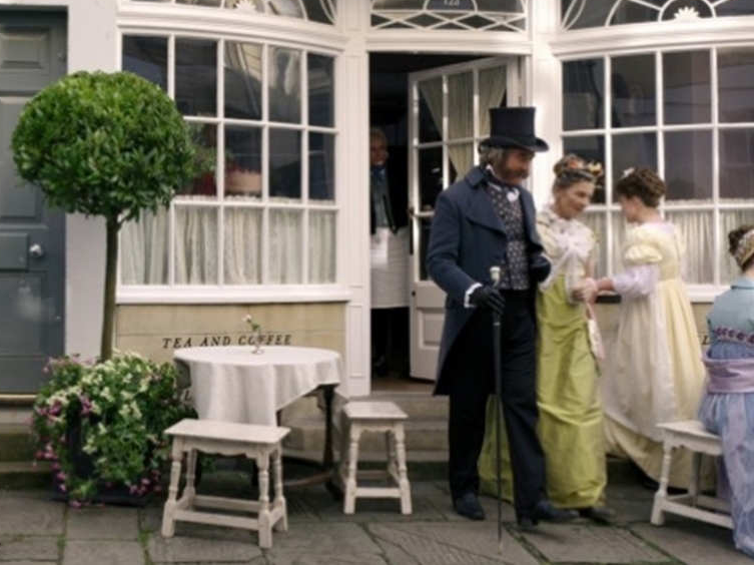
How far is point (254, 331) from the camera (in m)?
7.646
